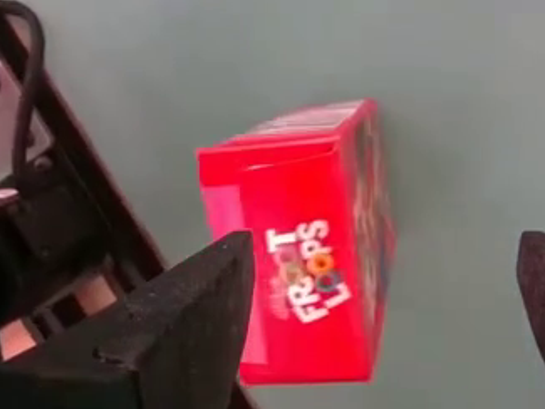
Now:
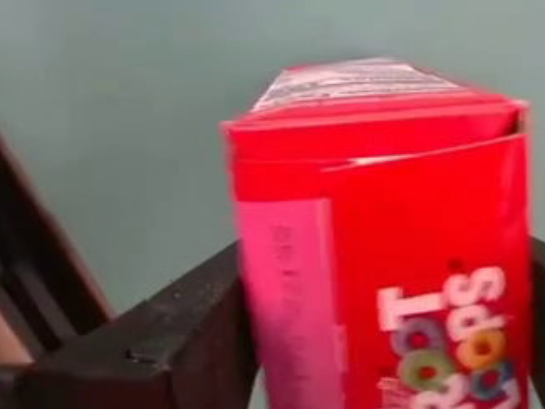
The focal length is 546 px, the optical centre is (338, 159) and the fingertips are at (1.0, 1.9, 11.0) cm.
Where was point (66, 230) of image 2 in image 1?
[150, 233]
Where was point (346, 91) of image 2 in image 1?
[275, 130]
